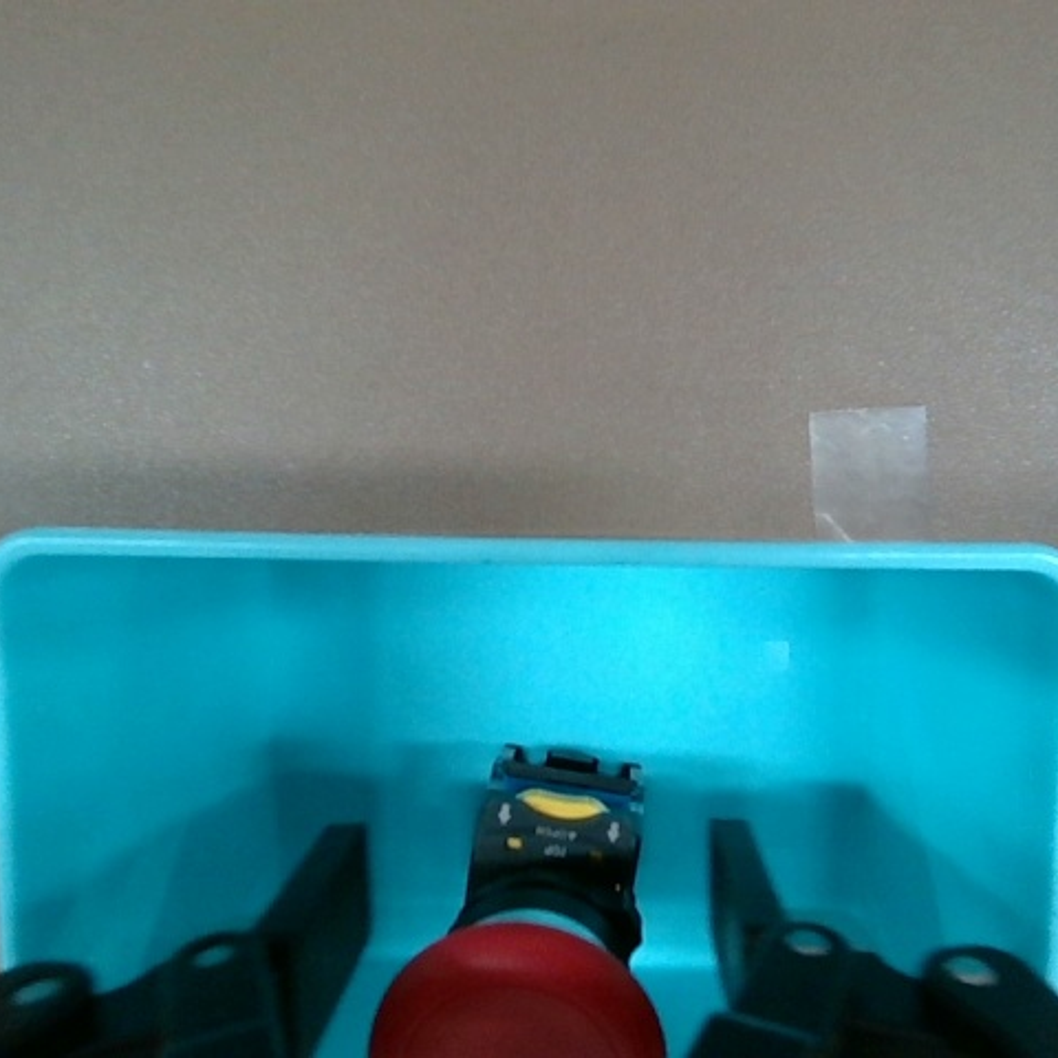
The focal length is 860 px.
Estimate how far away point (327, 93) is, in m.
0.17
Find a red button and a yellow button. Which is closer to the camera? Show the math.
Red button: at (501, 990), depth ≈ 10.1 cm
Yellow button: at (558, 805), depth ≈ 14.1 cm
Compare the depths: 10.1 < 14.1
Answer: red button
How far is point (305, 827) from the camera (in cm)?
18.5
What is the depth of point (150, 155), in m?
0.17
